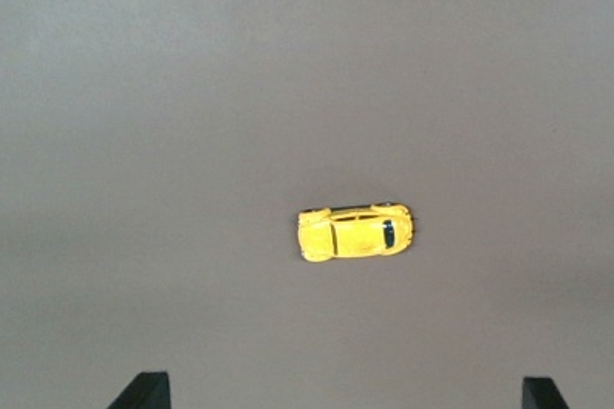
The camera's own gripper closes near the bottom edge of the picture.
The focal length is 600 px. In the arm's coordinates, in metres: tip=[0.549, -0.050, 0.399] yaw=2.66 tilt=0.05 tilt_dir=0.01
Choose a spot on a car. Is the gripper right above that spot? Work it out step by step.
Car: at (378, 230)
Where the gripper would land: (392, 176)
Gap right in the image ≈ -0.012 m
Gap up in the image ≈ -0.044 m
Image right, in the arm's axes = (cos(yaw), sin(yaw)) = (cos(2.66), sin(2.66)) = (-0.886, 0.463)
Image up, in the arm's axes = (-sin(yaw), cos(yaw)) = (-0.463, -0.886)
Move = gap right × image right + gap up × image up = -0.012 × (-0.886, 0.463) + (-0.044) × (-0.463, -0.886) = (0.031, 0.033) m
Target = tip + move = (0.549, -0.050) + (0.031, 0.033) = (0.580, -0.017) m
Distance to move = √(0.031² + 0.033²) = 0.045 m
Lined up (within 0.02 m)? 0.045 ≥ 0.02, so no
